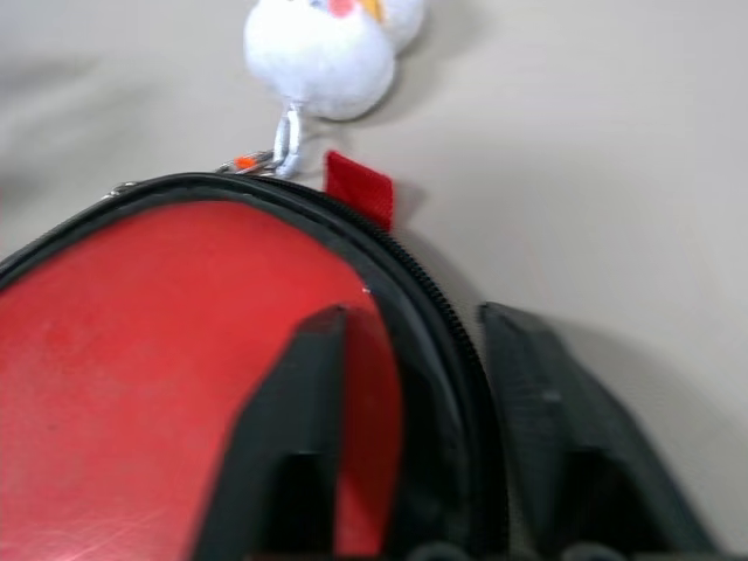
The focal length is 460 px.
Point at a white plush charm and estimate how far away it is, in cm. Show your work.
Location: (323, 53)
Endpoints: (247, 60), (394, 60)
Apparent size = 394 - 247 = 147 px
Actual size ~ 4.7 cm
Depth = focal length * actual size / apparent size = 460 * 4.7 / 147 = 14.7 cm
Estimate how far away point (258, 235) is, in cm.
11.9
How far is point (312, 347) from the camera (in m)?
0.08
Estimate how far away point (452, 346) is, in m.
0.09
